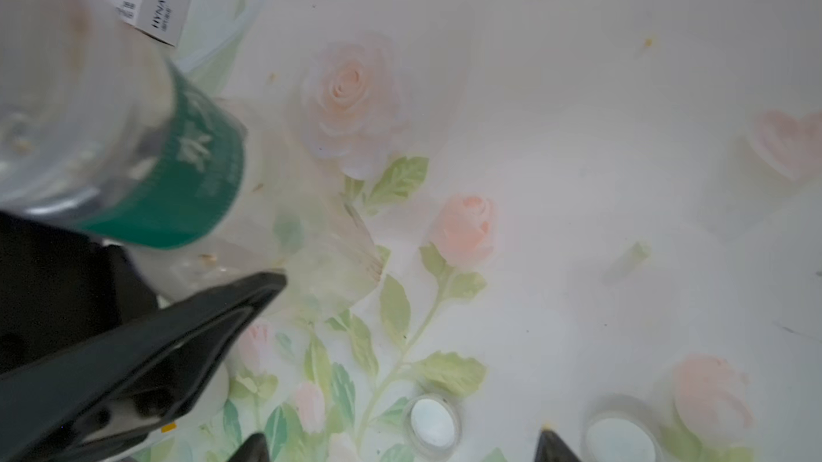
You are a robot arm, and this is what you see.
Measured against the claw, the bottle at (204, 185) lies left.
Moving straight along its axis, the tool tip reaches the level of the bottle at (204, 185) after 2.5 centimeters.
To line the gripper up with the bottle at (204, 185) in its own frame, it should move 4.8 centimeters left and 5.4 centimeters up.
